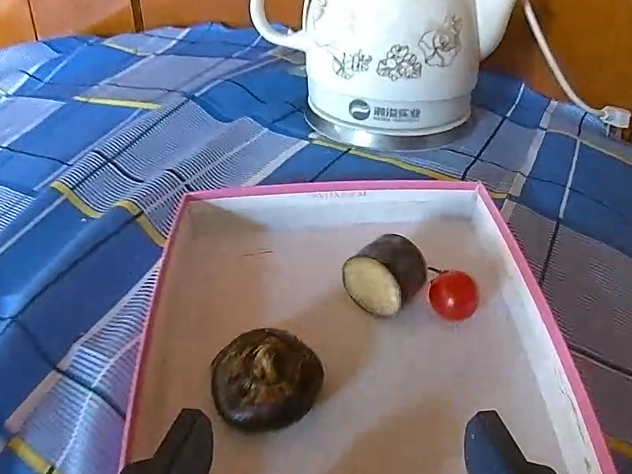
Reading the image from its right edge, does the white electric kettle come later than the dark brown wrinkled fruit @ (267, 380)?
[1] yes
[2] no

[2]

In a nearest-first ordering of the dark brown wrinkled fruit @ (267, 380) and the white electric kettle by distance from the camera, would placing the white electric kettle first be correct or wrong?
[1] correct
[2] wrong

[2]

Suppose a depth-based mist overlay is applied to the picture. Which of the white electric kettle or the dark brown wrinkled fruit @ (267, 380) would be hidden less by the mist?
[1] the dark brown wrinkled fruit
[2] the white electric kettle

[1]

If the camera had to dodge the small red tomato @ (452, 295), which way should it dodge, left or right?
[1] left
[2] right

[1]

